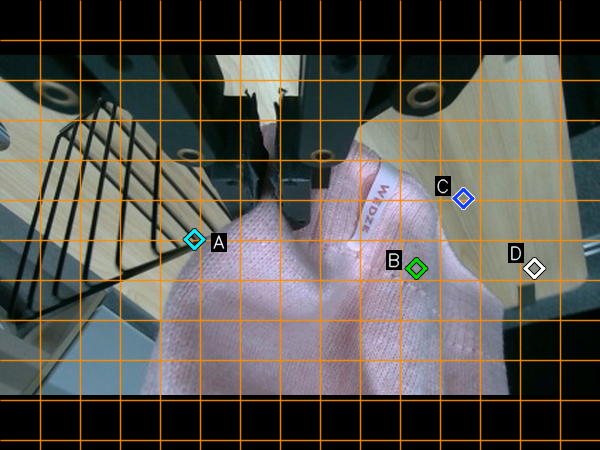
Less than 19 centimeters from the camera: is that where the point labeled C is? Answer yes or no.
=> No
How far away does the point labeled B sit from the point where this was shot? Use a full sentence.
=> From the lens, the point labeled B is about 12.9 centimeters away.
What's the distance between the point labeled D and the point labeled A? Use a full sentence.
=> Measured point to point, the point labeled D and the point labeled A are 43.8 centimeters apart.
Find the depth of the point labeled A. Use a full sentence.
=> The point labeled A is at a depth of 39.8 centimeters.
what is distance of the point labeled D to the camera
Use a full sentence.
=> In camera coordinates, the point labeled D has a depth of 39.1 centimeters.
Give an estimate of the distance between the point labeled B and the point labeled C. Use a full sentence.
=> The point labeled B and the point labeled C are 25.6 centimeters apart.
